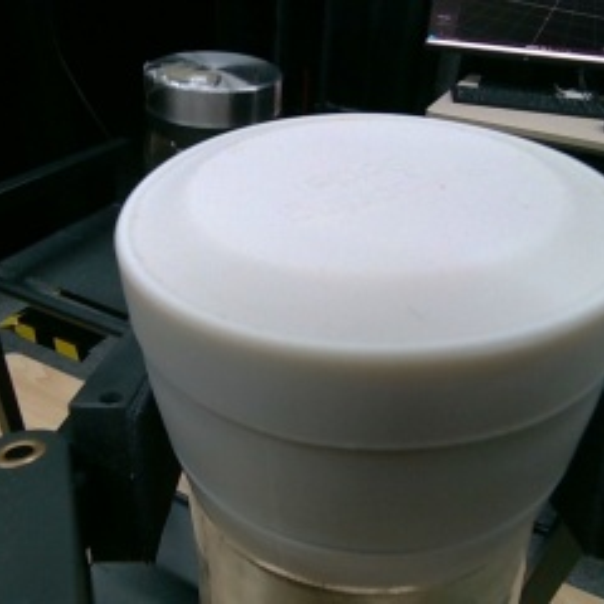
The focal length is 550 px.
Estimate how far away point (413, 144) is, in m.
0.078
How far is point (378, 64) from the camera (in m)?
2.073
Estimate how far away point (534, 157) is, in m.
0.074
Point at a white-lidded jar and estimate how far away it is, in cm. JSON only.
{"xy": [383, 262], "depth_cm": 5.7}
